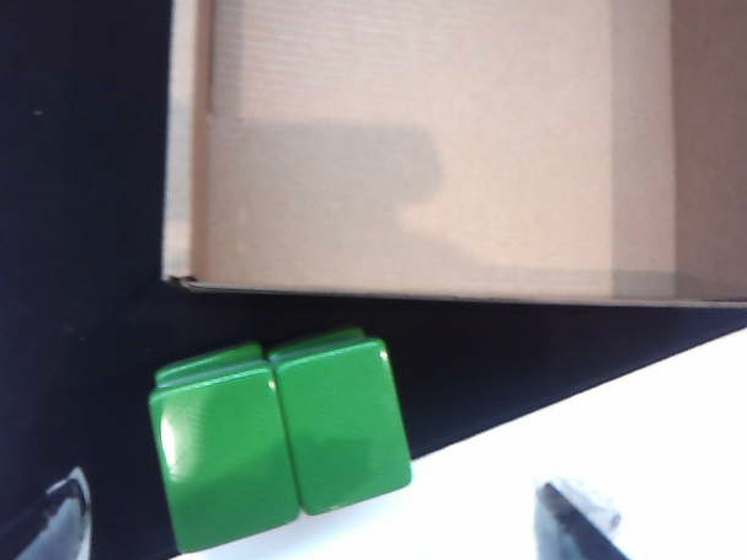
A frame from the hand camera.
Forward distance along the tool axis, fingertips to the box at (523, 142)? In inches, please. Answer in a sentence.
Moving straight along its axis, the tool tip reaches the level of the box at (523, 142) after 6.2in.
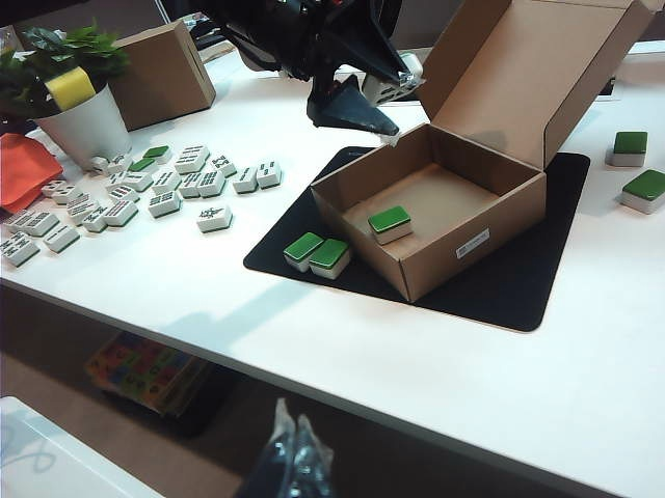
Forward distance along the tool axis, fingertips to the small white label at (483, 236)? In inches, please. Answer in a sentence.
Moving straight along its axis, the tool tip reaches the level of the small white label at (483, 236) after 14.2in.
